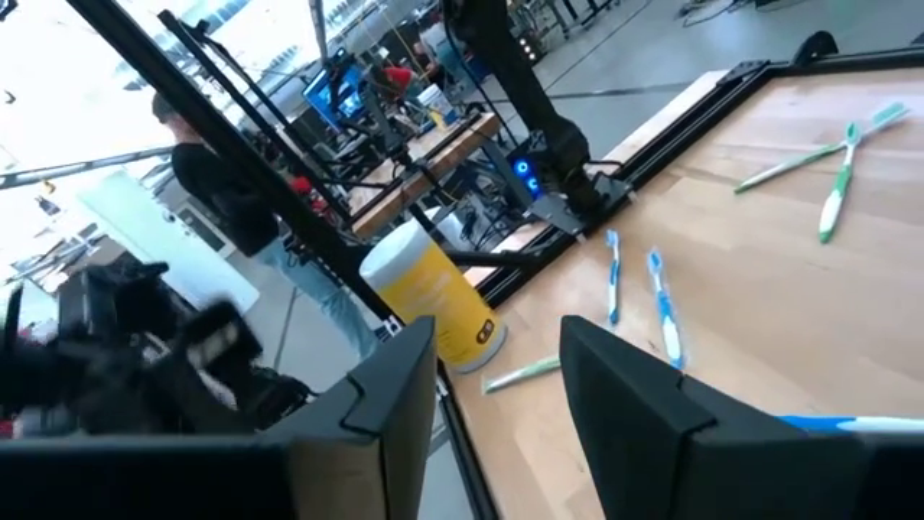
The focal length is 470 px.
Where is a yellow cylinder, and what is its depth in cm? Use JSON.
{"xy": [409, 269], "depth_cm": 61.4}
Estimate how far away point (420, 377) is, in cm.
7.9
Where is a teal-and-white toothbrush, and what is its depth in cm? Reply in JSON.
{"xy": [611, 231], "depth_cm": 70.6}
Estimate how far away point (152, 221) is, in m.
5.251
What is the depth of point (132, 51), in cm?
56.5
